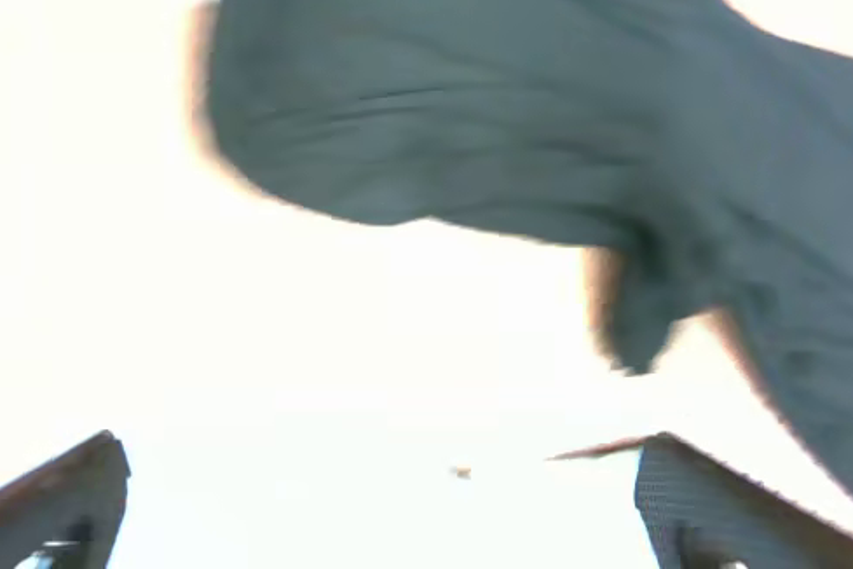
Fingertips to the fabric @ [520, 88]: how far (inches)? 11.0
